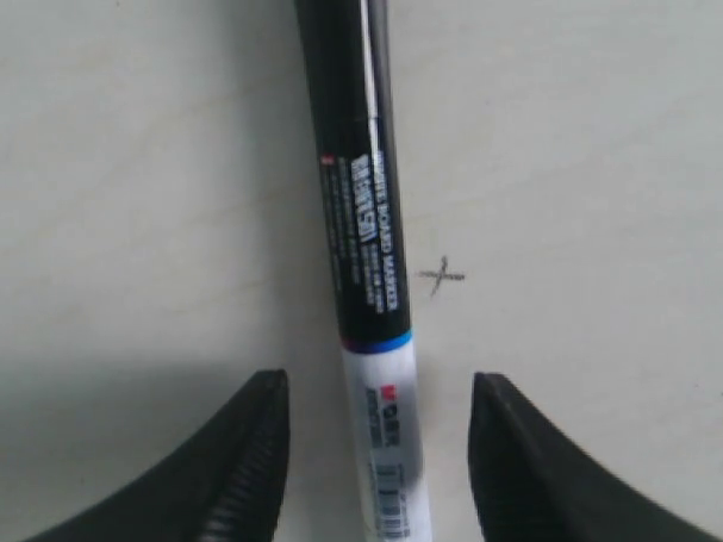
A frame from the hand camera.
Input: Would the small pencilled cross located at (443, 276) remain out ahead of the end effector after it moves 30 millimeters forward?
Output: no
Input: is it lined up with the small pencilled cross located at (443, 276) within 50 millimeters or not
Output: yes
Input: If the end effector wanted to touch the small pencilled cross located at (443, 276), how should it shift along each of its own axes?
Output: right: 12 millimeters, up: 25 millimeters, forward: 15 millimeters
